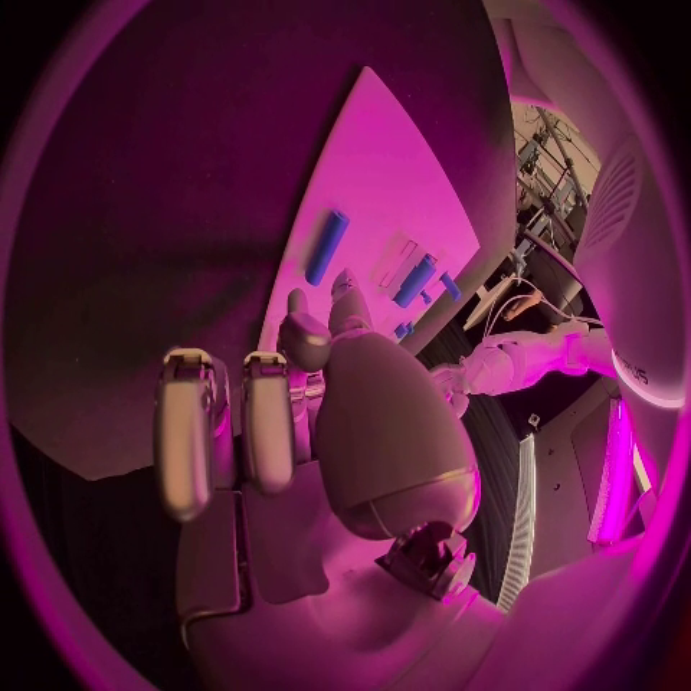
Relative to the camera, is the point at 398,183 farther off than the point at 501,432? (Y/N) N
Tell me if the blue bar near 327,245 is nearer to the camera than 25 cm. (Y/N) Y
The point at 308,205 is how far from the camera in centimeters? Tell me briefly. Close to 11.4 cm.
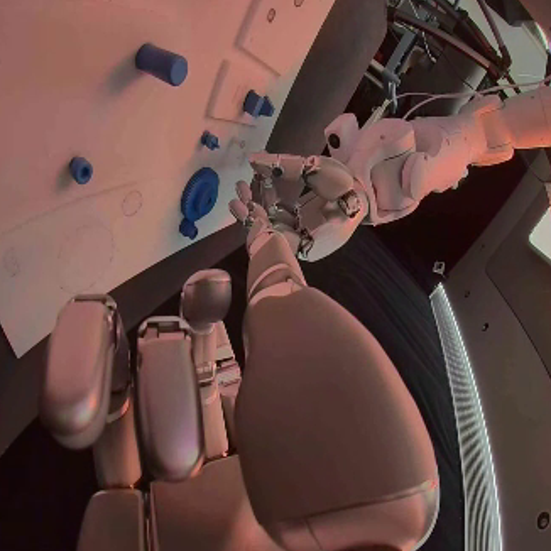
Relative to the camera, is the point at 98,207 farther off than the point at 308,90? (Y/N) N
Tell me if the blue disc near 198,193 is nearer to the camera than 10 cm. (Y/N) N
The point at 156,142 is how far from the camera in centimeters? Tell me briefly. Close to 18.2 cm.
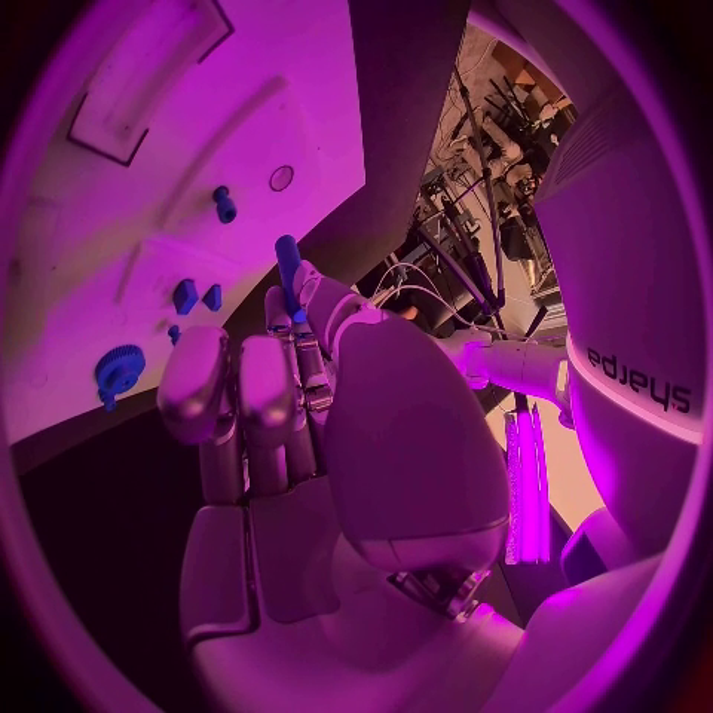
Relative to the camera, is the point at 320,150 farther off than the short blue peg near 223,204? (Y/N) Y
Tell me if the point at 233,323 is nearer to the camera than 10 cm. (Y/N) N
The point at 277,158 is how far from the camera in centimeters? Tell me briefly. Close to 11.6 cm.
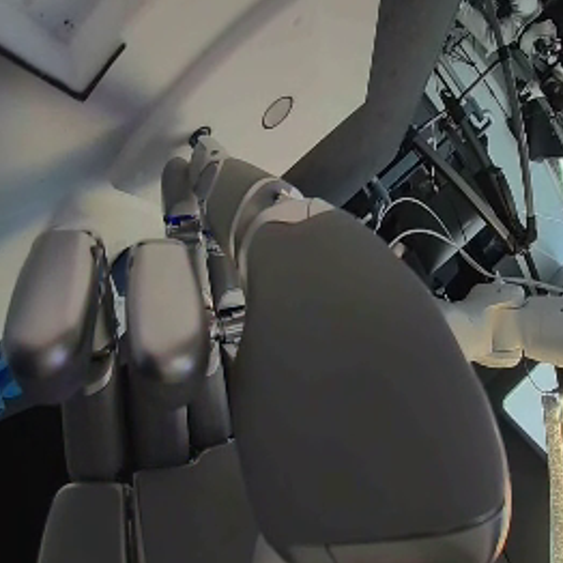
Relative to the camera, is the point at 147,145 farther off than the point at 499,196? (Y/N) N
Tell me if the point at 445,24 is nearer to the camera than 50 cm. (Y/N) Y
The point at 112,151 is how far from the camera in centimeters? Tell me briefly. Close to 10.7 cm.
